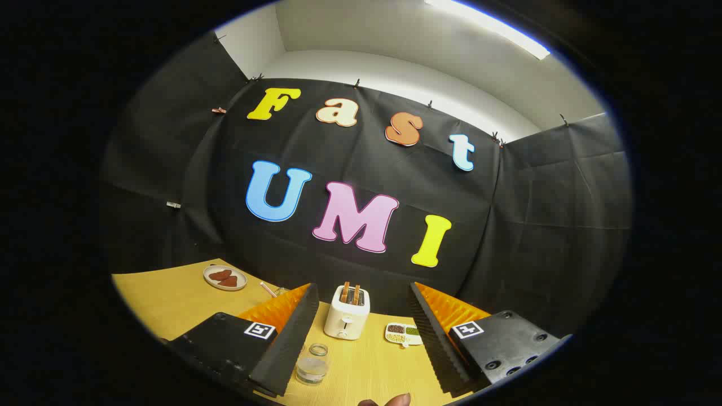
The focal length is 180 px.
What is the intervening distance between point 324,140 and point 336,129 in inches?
3.84

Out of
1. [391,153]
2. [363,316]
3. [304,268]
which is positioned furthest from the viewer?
[391,153]

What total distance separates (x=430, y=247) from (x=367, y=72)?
1.446 meters

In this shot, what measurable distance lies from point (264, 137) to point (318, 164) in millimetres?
395

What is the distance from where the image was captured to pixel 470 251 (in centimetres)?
86.9

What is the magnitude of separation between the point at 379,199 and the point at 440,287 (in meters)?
0.615

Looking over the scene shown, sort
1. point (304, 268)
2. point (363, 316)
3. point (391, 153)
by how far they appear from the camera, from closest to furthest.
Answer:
point (363, 316)
point (304, 268)
point (391, 153)

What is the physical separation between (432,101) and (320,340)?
157.3cm

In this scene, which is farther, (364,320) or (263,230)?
(263,230)

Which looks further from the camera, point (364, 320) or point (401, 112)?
point (401, 112)

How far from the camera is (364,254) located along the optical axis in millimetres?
814

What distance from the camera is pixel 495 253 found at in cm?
83.1

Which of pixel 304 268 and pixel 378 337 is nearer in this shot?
pixel 378 337

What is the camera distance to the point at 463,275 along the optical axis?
2.800ft

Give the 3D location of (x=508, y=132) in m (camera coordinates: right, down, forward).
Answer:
(1.180, -0.736, 1.049)

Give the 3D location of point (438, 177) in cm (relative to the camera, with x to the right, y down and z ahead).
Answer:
(37.8, -19.6, 89.6)

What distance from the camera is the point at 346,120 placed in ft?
2.926

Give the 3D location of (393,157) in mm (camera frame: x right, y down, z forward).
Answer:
(141, -307, 887)

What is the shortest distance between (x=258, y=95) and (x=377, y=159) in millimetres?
1004

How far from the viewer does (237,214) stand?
0.781m

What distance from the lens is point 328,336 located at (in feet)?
1.426

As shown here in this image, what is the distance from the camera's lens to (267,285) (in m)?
0.697

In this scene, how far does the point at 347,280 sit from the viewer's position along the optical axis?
79.6cm
